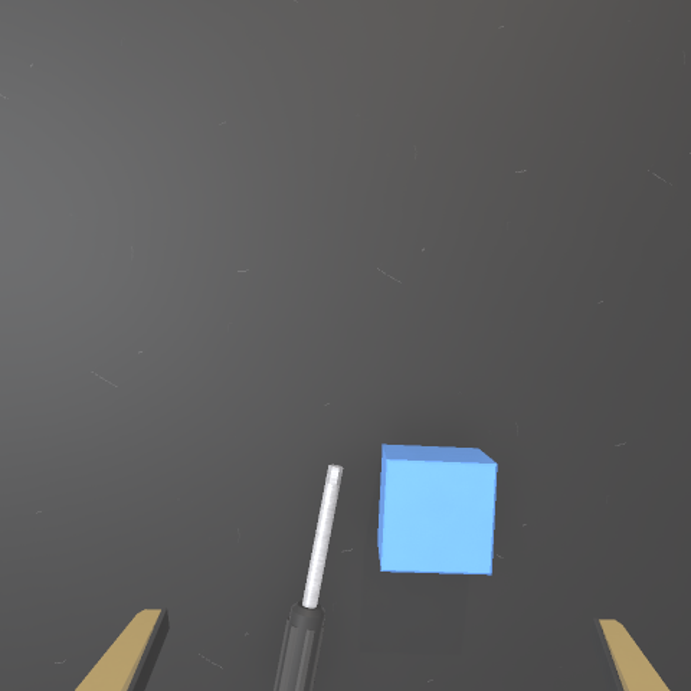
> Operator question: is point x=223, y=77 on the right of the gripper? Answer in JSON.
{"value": false}
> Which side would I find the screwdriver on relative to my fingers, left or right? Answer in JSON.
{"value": "left"}
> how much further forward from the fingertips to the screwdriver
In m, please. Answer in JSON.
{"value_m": 0.202}
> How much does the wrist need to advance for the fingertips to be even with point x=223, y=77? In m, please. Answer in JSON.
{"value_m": 0.336}
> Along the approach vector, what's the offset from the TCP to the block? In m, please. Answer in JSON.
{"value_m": 0.195}
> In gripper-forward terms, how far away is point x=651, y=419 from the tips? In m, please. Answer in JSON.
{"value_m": 0.271}
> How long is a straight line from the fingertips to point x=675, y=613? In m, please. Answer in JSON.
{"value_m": 0.358}
